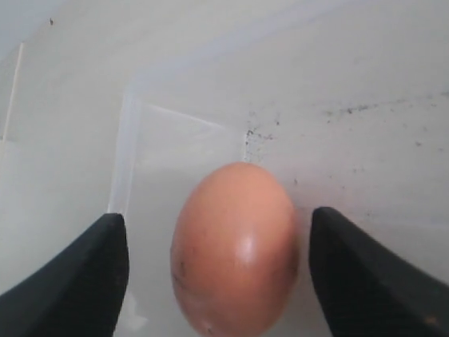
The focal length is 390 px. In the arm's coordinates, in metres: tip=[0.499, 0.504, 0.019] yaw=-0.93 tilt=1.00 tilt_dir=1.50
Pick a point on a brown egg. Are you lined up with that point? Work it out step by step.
Brown egg: pixel (235, 247)
Going straight down, the gripper lands at: (217, 241)
Error right in the image ≈ 0.010 m
Error up in the image ≈ -0.001 m
Image right, in the arm's axes = (cos(yaw), sin(yaw)) = (cos(-0.93), sin(-0.93)) = (0.598, -0.802)
Image up, in the arm's axes = (-sin(yaw), cos(yaw)) = (0.802, 0.598)
Move = error right × image right + error up × image up = 0.010 × (0.598, -0.802) + (-0.001) × (0.802, 0.598) = (0.005, -0.009) m
Goal = tip + move = (0.499, 0.504) + (0.005, -0.009) = (0.504, 0.495) m
Distance to move = √(0.005² + (-0.009)²) = 0.010 m
Lined up (within 0.02 m)? 0.010 < 0.02, so yes
